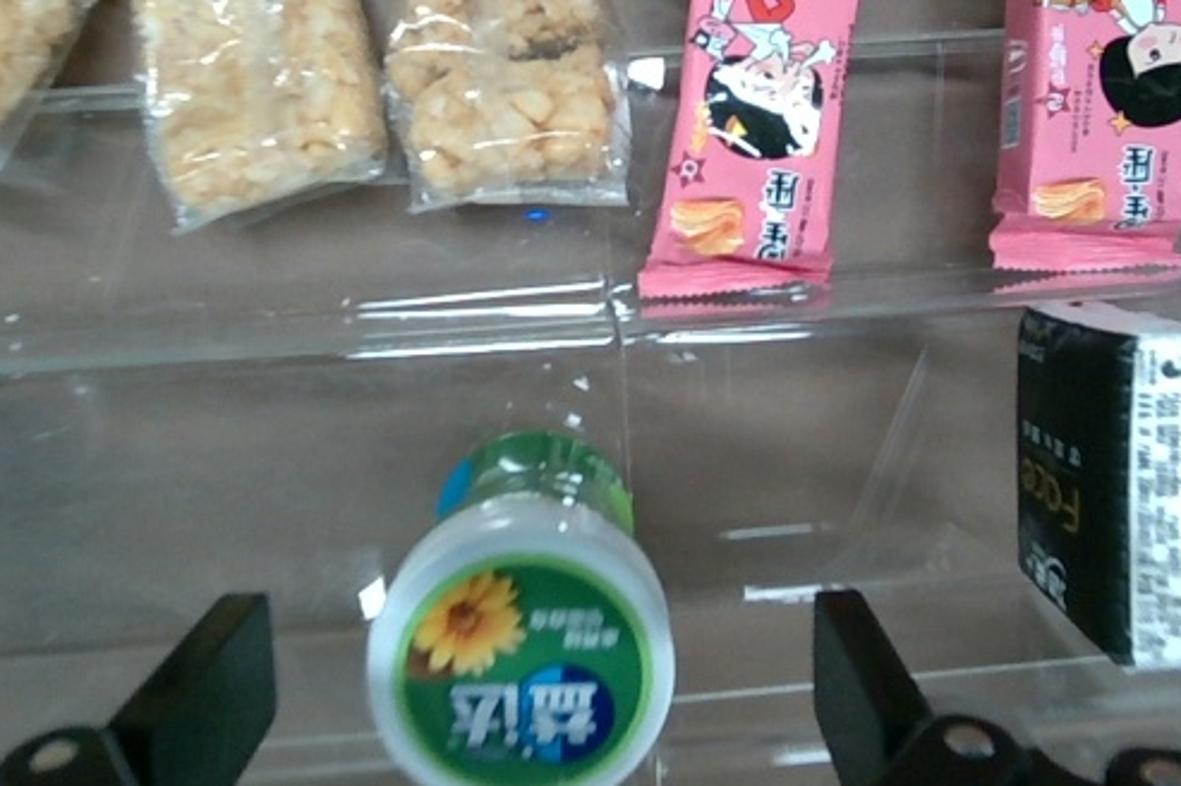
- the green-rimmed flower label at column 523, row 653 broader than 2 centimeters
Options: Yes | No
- Yes
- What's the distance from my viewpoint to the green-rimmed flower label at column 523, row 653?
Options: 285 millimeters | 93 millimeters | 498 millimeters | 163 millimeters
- 163 millimeters
